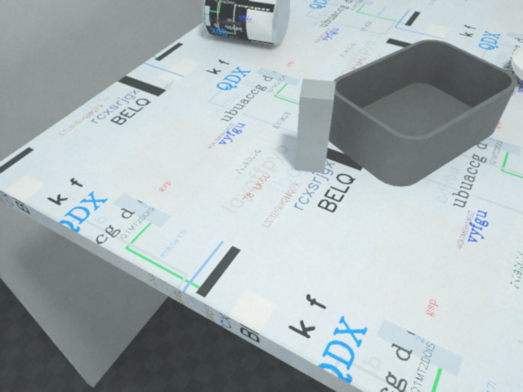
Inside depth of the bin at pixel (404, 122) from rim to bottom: 5.7 cm
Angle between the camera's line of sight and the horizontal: 47°
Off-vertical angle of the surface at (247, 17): 17°
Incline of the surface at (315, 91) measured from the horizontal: 0°
